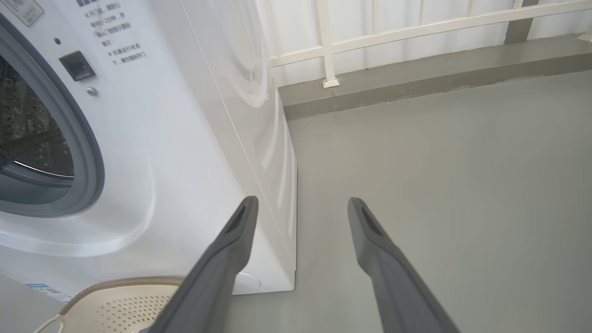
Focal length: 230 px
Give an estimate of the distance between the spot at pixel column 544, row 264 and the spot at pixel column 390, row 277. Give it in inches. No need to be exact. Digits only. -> 20
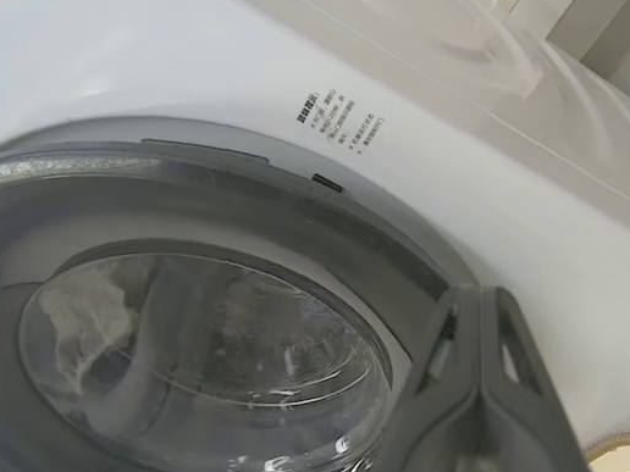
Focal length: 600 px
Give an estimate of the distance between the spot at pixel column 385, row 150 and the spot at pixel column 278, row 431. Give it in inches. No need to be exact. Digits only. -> 13
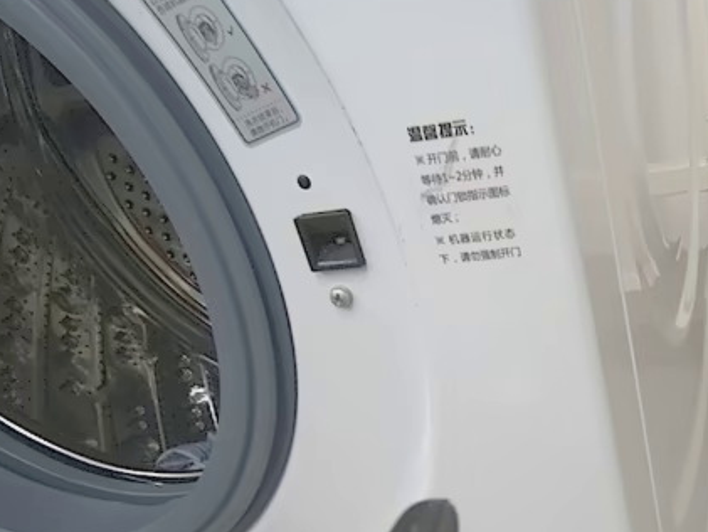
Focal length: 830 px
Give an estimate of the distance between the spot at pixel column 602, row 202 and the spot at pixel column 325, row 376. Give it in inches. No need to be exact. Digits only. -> 5
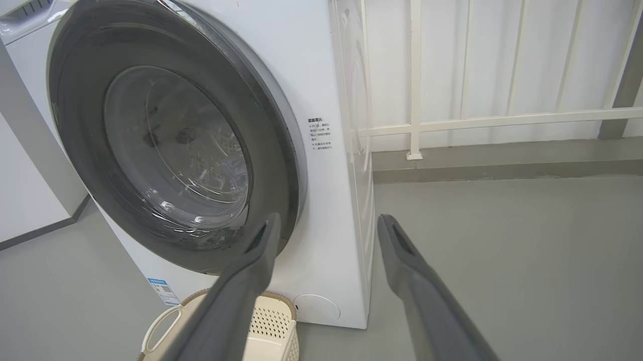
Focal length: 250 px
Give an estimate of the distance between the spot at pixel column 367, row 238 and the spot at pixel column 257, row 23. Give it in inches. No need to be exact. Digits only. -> 19
